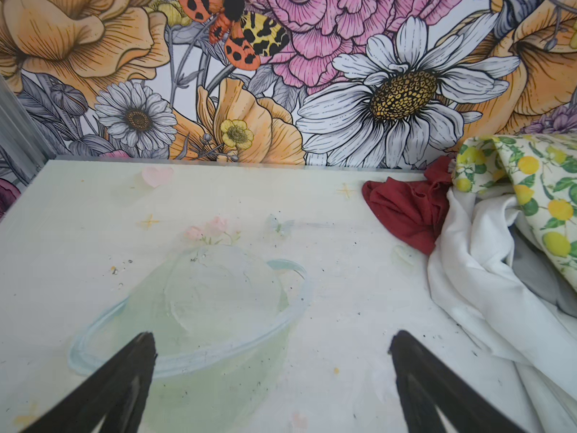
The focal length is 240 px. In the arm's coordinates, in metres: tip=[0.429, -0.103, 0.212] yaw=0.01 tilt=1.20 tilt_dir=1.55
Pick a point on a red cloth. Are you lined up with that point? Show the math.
Red cloth: at (409, 206)
Where the gripper would land if lowered vertically: (255, 407)
Gap right in the image ≈ 0.232 m
Gap up in the image ≈ 0.233 m
Image right, in the arm's axes = (cos(yaw), sin(yaw)) = (cos(0.01), sin(0.01)) = (1.000, 0.010)
Image up, in the arm's axes = (-sin(yaw), cos(yaw)) = (-0.010, 1.000)
Move = gap right * image right + gap up * image up = 0.232 * (1.000, 0.010) + 0.233 * (-0.010, 1.000) = (0.230, 0.235) m
Goal = tip + move = (0.429, -0.103) + (0.230, 0.235) = (0.659, 0.132) m
Distance to move = sqrt(0.230^2 + 0.235^2) = 0.329 m
Lined up (within 0.02 m)? 0.329 >= 0.02, so no
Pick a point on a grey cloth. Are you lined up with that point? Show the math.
Grey cloth: at (534, 268)
Where the gripper would land if lowered vertically: (255, 407)
Gap right in the image ≈ 0.318 m
Gap up in the image ≈ 0.114 m
Image right, in the arm's axes = (cos(yaw), sin(yaw)) = (cos(0.01), sin(0.01)) = (1.000, 0.010)
Image up, in the arm's axes = (-sin(yaw), cos(yaw)) = (-0.010, 1.000)
Move = gap right * image right + gap up * image up = 0.318 * (1.000, 0.010) + 0.114 * (-0.010, 1.000) = (0.317, 0.117) m
Goal = tip + move = (0.429, -0.103) + (0.317, 0.117) = (0.746, 0.014) m
Distance to move = sqrt(0.317^2 + 0.117^2) = 0.338 m
Lined up (within 0.02 m)? 0.338 >= 0.02, so no
